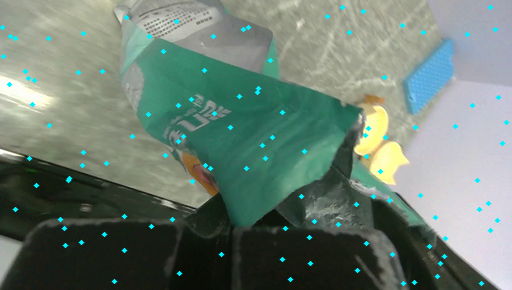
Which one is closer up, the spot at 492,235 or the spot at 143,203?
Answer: Closer: the spot at 143,203
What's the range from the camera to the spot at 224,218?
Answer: Around 8.3 centimetres.
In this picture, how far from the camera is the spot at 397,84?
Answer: Close to 71.6 centimetres.
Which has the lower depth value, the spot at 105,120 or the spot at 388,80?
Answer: That would be the spot at 105,120.
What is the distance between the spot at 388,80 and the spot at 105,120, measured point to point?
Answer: approx 67.1 centimetres
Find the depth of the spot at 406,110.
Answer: Its depth is about 78.4 centimetres.
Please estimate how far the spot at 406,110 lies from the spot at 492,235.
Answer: 38.9 centimetres or so.
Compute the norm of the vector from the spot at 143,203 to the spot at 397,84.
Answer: That's roughly 70.1 centimetres.
